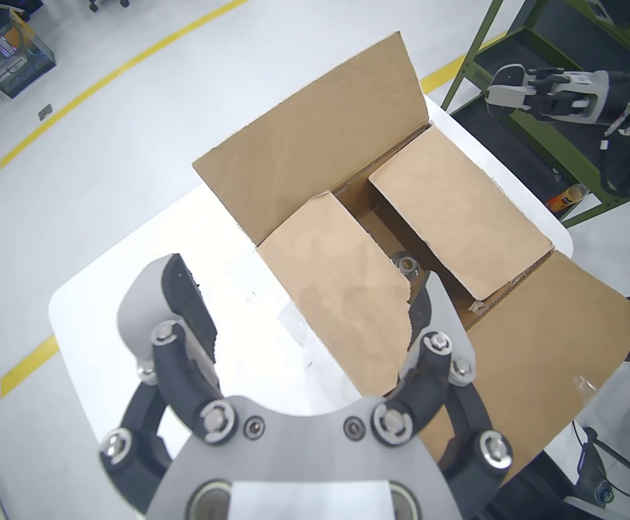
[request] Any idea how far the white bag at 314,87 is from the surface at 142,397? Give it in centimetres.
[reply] This photo doesn't show any white bag.
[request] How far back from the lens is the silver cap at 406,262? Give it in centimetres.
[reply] Roughly 43.6cm from the viewpoint.
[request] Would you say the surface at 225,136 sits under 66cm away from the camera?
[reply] Nope
